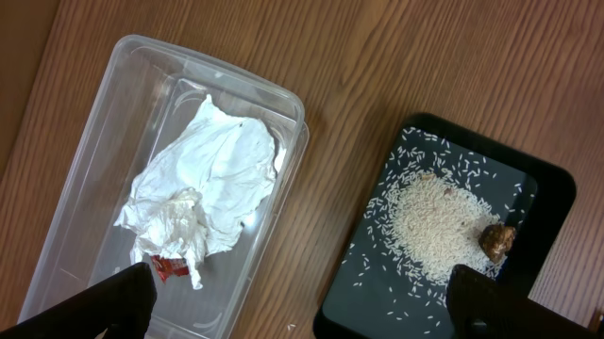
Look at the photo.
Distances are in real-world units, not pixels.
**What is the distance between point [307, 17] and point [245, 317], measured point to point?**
about 0.376 m

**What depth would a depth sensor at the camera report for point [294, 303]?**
about 0.373 m

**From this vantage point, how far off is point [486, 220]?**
about 0.346 m

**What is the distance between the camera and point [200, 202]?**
about 0.361 m

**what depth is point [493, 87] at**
about 0.348 m

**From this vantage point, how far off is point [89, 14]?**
about 0.394 m

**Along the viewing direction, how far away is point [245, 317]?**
about 0.379 m

